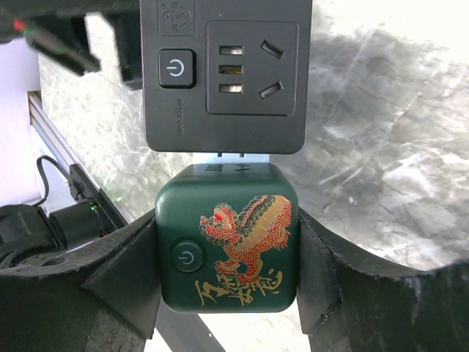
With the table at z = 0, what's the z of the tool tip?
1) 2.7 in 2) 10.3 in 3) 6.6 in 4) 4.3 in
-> 1
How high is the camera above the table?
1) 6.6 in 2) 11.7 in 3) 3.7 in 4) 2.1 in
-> 1
